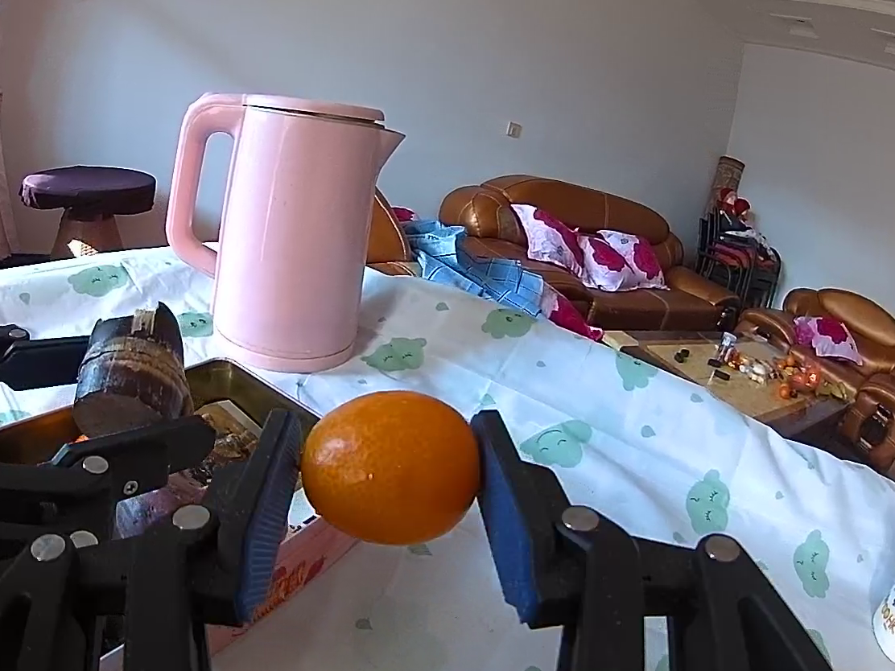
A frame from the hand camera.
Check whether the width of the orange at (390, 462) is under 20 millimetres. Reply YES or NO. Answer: NO
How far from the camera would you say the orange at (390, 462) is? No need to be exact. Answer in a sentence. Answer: The orange at (390, 462) has a depth from the camera of 4 inches.
